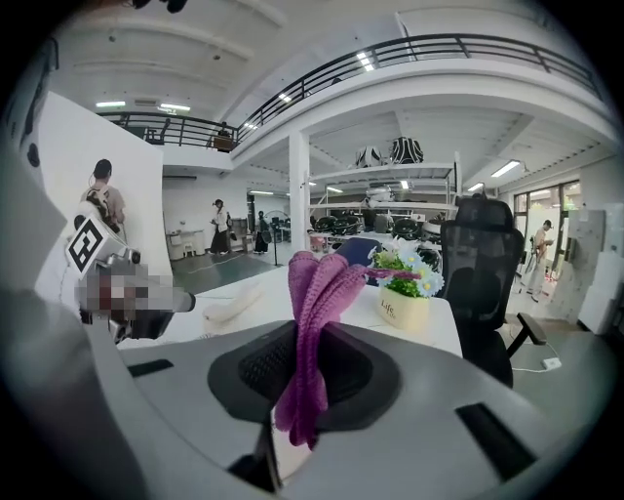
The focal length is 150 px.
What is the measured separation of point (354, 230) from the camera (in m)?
1.90

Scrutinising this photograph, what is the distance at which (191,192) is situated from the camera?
3566mm

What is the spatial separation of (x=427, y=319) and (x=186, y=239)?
5063 millimetres

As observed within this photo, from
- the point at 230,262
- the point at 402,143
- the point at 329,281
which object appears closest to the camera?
the point at 329,281

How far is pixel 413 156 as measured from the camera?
1.25 meters

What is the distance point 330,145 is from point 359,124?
93.2 centimetres

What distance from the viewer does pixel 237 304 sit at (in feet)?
1.19

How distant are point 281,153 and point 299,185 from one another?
1730 mm

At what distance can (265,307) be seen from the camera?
0.39 m

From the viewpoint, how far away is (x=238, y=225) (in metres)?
4.87

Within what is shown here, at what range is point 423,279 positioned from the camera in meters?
0.21

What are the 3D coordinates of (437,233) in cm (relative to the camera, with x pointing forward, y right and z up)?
(125.3, 132.7, 14.3)

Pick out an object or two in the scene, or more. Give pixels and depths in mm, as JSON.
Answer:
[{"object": "purple knitted cloth", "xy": [315, 303], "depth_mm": 94}]

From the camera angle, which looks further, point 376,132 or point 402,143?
point 376,132

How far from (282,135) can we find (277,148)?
42.6 cm

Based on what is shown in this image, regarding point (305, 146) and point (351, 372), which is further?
point (305, 146)

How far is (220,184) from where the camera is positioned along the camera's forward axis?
4.18m

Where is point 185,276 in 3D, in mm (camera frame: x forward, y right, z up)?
(2376, -2466, -580)
